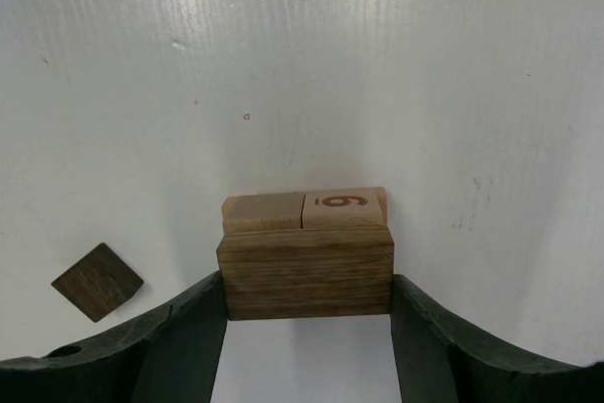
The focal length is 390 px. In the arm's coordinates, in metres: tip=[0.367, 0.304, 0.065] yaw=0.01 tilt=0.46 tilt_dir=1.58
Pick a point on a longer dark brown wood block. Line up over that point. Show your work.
Longer dark brown wood block: pixel (306, 273)
Going straight down, the gripper lands at: (309, 281)
Offset right in the picture: about 0.000 m
Offset up in the picture: about 0.010 m
Picture right, in the arm's axes = (cos(yaw), sin(yaw)) = (cos(0.01), sin(0.01)) = (1.000, 0.010)
Picture up, in the arm's axes = (-sin(yaw), cos(yaw)) = (-0.010, 1.000)
Move = offset right * picture right + offset up * picture up = 0.000 * (1.000, 0.010) + 0.010 * (-0.010, 1.000) = (0.000, 0.010) m
Target = tip + move = (0.367, 0.304) + (0.000, 0.010) = (0.367, 0.314) m
Distance to move = sqrt(0.000^2 + 0.010^2) = 0.010 m
Lined up to begin with (within 0.02 m)? 0.010 < 0.02, so yes
